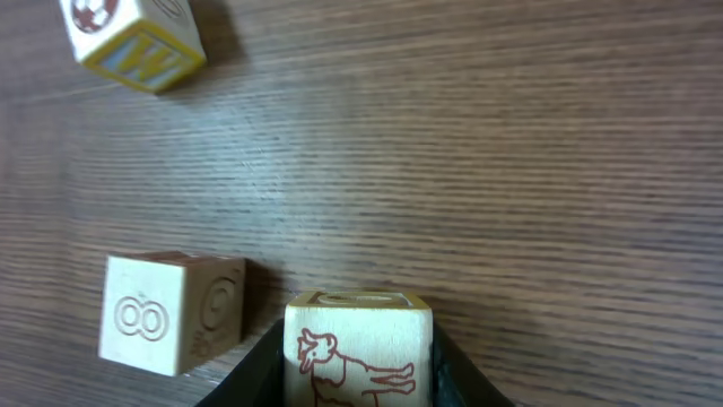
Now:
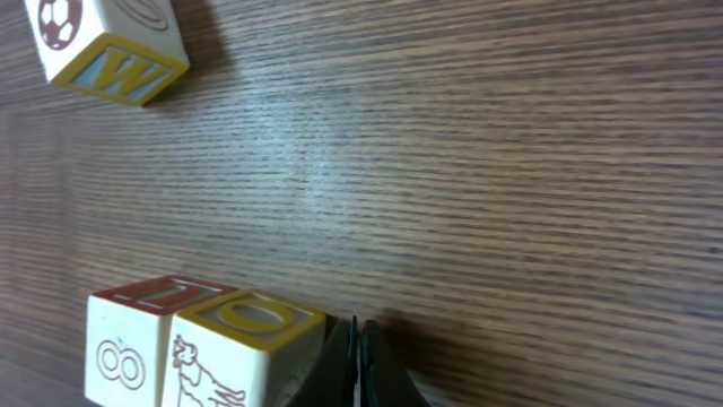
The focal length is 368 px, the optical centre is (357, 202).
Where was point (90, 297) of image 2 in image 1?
[110, 259]
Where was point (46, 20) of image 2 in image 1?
[80, 7]
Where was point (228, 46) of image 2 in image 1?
[243, 41]
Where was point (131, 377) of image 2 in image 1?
[152, 329]
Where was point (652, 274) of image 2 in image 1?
[607, 217]
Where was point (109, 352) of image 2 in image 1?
[129, 308]
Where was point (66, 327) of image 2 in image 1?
[57, 313]
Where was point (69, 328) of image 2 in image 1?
[61, 313]
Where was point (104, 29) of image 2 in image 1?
[139, 15]
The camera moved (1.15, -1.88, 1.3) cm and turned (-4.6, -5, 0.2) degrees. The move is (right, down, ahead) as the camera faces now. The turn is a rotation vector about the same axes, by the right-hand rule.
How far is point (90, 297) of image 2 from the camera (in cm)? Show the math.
Same point in image 1: (110, 259)
Lens distortion: small
Without the rotation = (110, 259) rotated by (4.6, 5, -0.2) degrees = (156, 228)
Shift in y = 228 - 297 = -69 px
Pixels from centre = 228 - 202 = 26 px
Depth = (focal length × move down - pixels from centre × move ahead) / shift = (368 × (-1.88) - 26 × 1.3) / (-69) = (-691.84 - 33.8) / (-69) = -725.64 / (-69) = 10.5 cm
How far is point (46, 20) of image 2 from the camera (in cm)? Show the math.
Same point in image 1: (80, 7)
Lens distortion: small
Without the rotation = (80, 7) rotated by (4.6, 5, -0.2) degrees = (116, -18)
Shift in x = 116 - 46 = 70 px
Pixels from centre = 116 - 357 = -241 px
Depth = (focal length × move right - pixels from centre × move ahead) / shift = (368 × 1.15 - (-241) × 1.3) / 70 = (423.2 - (-313.3)) / 70 = 736.5 / 70 = 10.5 cm
